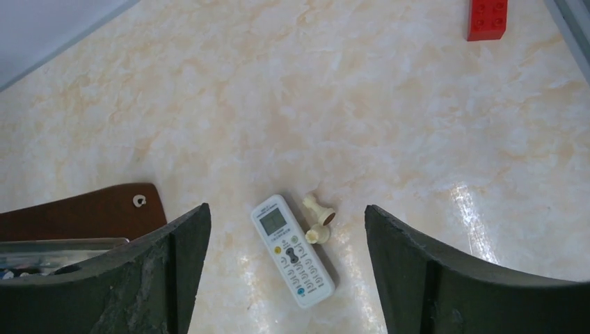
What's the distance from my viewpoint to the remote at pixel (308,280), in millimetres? About 341 millimetres.
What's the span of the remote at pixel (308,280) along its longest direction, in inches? About 5.1 inches.
